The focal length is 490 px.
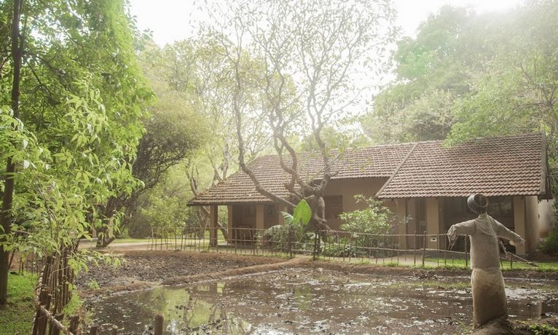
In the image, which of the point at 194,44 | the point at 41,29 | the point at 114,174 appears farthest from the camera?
the point at 194,44

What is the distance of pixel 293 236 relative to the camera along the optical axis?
1891 cm

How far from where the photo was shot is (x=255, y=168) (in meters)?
25.7

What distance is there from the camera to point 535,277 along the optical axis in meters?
13.5

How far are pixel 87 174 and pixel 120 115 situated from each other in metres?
3.17

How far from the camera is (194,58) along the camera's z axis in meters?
27.4

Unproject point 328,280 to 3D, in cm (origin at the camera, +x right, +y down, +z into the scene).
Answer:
(136, 314, 1366)

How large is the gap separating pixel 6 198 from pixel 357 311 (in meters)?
6.41

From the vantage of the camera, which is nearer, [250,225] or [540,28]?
[540,28]

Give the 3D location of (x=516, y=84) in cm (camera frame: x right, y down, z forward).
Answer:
(905, -315, 1878)

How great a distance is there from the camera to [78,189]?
21.1 ft

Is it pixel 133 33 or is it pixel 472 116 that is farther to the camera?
pixel 472 116

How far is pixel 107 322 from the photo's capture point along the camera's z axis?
8.61 meters

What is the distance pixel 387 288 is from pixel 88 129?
876 cm

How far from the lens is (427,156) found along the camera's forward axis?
20891 millimetres

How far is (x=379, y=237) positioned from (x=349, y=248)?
1374 mm

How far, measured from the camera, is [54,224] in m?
6.22

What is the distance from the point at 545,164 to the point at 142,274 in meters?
14.2

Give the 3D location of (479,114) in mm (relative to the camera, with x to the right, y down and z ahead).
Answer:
(7939, -2089, 19516)

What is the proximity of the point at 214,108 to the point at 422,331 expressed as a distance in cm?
2165

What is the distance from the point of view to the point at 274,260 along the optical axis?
17.4 metres

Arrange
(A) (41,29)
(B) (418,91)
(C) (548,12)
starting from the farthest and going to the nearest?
(B) (418,91) > (C) (548,12) > (A) (41,29)

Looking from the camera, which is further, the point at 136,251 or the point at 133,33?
the point at 136,251
